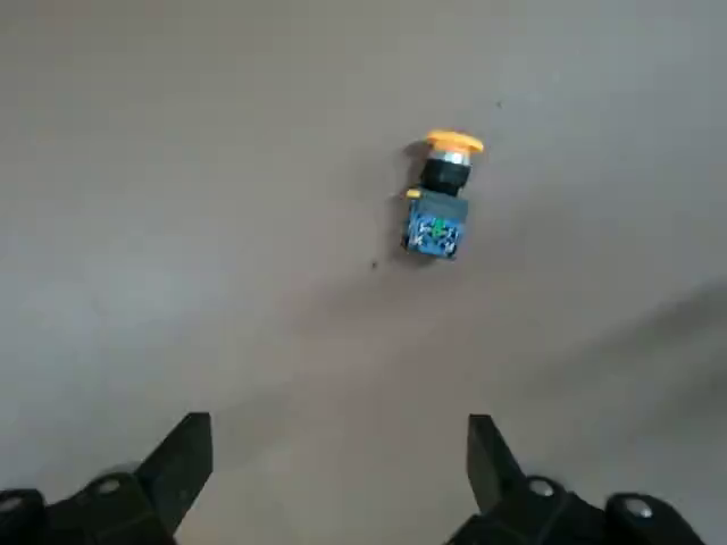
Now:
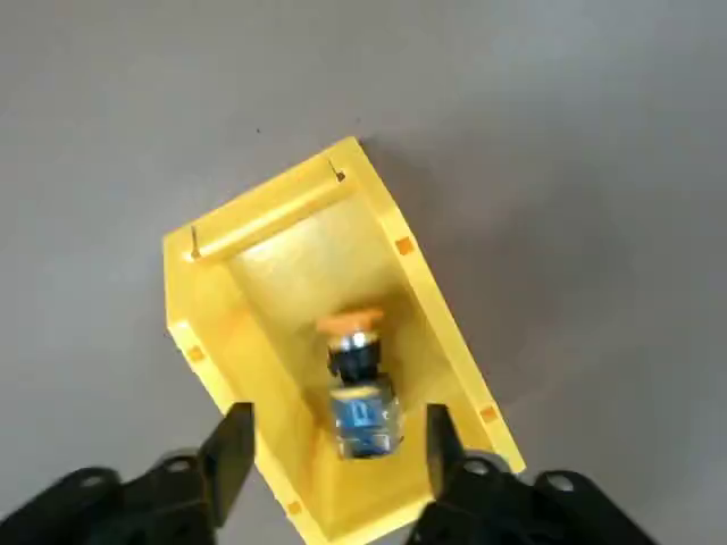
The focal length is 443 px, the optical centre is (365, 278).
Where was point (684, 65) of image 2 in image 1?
[356, 476]
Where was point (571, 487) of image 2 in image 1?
on the gripper
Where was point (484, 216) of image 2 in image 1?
out of view
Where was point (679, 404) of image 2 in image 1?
out of view
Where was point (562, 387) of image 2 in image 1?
out of view
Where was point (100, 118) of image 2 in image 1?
out of view
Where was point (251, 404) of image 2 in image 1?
on the gripper
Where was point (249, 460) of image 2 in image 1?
on the gripper
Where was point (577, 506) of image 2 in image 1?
on the gripper
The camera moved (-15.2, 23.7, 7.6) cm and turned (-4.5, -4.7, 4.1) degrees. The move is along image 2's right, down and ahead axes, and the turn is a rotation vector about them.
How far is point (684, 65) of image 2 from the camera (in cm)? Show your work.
Same point in image 1: (356, 476)
Lens distortion: small
With the camera's turn undone = (356, 476) rotated by (4.5, 4.7, -4.1) degrees = (405, 435)
Shift in y = 435 - 65 = 370 px
Pixels from centre = 435 - 278 = 157 px
Depth = (focal length · move down - pixels from centre · move ahead) / shift = (443 · 23.7 - 157 · 7.6) / 370 = (10499.1 - 1193.2) / 370 = 9305.9 / 370 = 25.2 cm
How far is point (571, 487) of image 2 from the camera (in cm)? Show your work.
Same point in image 1: it moves with the camera, so can't triangulate
Depth ≈ 9.4 cm
